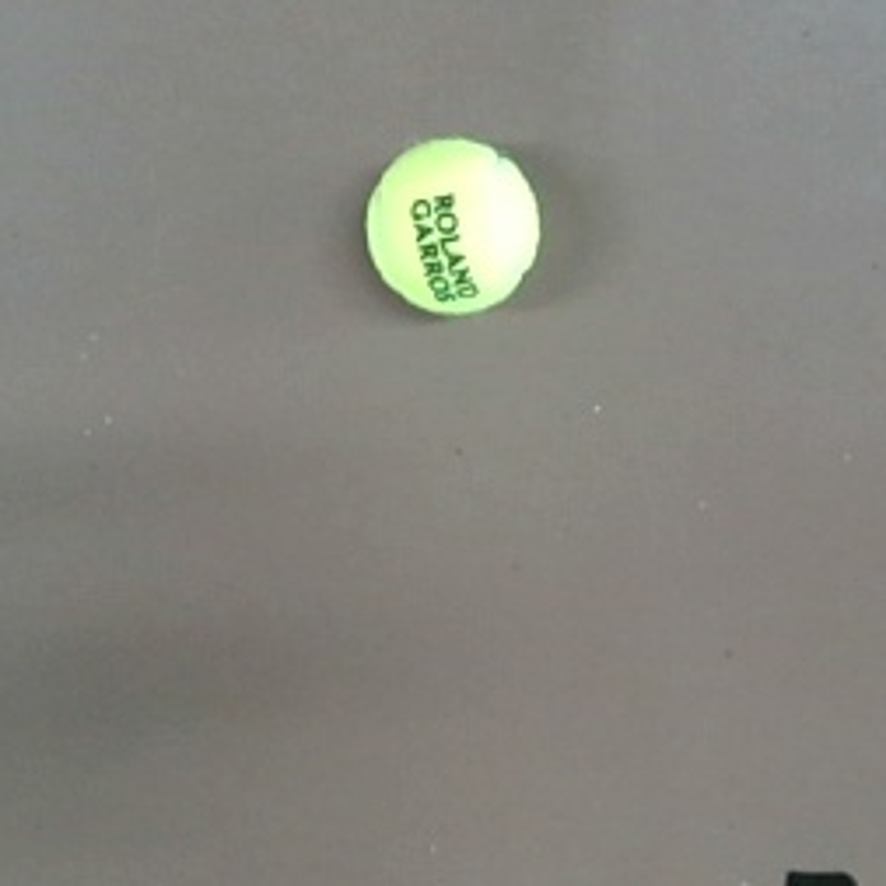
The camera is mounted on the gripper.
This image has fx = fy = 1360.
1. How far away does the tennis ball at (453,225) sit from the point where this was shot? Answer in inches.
20.5 in.
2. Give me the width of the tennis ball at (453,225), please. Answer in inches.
2.6 in.
